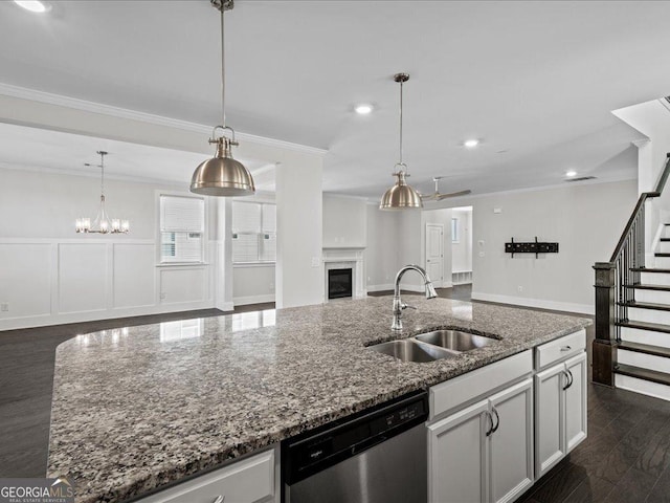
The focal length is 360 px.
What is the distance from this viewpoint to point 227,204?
734 centimetres

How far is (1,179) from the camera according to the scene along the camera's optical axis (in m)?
5.76

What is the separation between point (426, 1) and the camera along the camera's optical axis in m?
1.88

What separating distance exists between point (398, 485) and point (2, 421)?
3395 millimetres

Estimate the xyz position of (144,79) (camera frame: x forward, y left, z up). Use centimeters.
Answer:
(273, 145, 131)

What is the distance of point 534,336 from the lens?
1.96 metres

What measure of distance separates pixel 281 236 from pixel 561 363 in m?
3.14

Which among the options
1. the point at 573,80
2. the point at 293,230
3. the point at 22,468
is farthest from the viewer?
the point at 293,230

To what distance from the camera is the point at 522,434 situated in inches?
72.9

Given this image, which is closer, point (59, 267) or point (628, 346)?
point (628, 346)

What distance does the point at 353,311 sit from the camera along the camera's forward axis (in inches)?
104

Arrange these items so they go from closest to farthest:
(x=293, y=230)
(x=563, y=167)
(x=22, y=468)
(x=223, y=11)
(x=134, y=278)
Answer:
(x=223, y=11)
(x=22, y=468)
(x=293, y=230)
(x=563, y=167)
(x=134, y=278)

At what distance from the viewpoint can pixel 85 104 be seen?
3141 millimetres

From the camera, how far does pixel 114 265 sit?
6.70 meters

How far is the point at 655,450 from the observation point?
244 cm

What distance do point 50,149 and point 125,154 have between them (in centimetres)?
91

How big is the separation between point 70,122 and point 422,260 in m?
8.70

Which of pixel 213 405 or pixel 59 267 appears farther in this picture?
pixel 59 267

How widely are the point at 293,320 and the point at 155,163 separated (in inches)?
180

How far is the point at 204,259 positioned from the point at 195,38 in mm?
6174

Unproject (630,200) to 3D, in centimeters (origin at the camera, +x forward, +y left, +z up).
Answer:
(650, -537, 92)

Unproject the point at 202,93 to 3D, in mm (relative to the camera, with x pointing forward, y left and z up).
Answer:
(2992, 1108, 1318)

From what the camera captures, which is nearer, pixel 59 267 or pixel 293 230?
pixel 293 230
